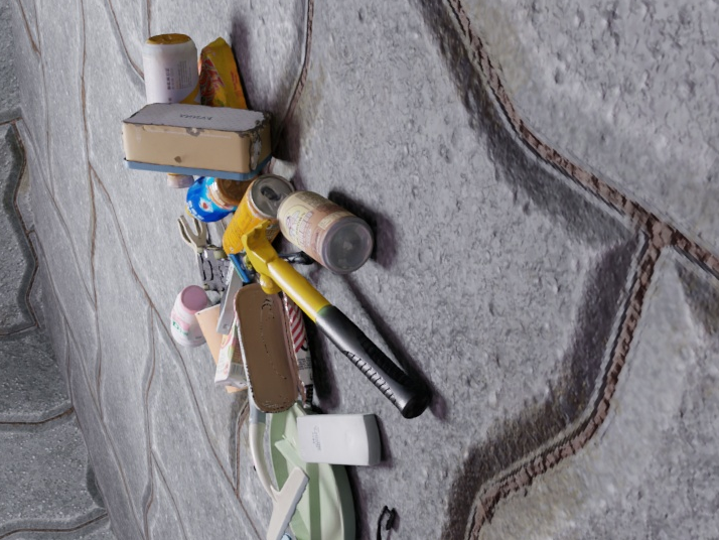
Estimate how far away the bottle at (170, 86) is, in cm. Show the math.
Edges: (168, 34), (179, 189)
Physical size ≈ 19.7 cm
Apparent size = √((179 − 168)² + (189 − 34)²) = 155 px
Focal length ≈ 920 px
Depth = focal length × physical size ÷ apparent size = 920 × 19.7 ÷ 155 = 116.9 cm
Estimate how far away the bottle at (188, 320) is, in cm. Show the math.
Edges: (194, 284), (184, 347)
Physical size ≈ 9.6 cm
Apparent size = √((194 − 184)² + (347 − 284)²) = 64 px
Depth = focal length × physical size ÷ apparent size = 920 × 9.6 ÷ 64 = 138.0 cm
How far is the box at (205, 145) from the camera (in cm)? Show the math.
Edges: (122, 132), (271, 147)
Physical size ≈ 17.7 cm
Apparent size = √((271 − 122)² + (147 − 132)²) = 150 px
Depth = focal length × physical size ÷ apparent size = 920 × 17.7 ÷ 150 = 108.6 cm
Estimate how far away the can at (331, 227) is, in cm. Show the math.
Edges: (279, 205), (369, 258)
Physical size ≈ 10.7 cm
Apparent size = √((369 − 279)² + (258 − 205)²) = 104 px
Depth = focal length × physical size ÷ apparent size = 920 × 10.7 ÷ 104 = 94.7 cm
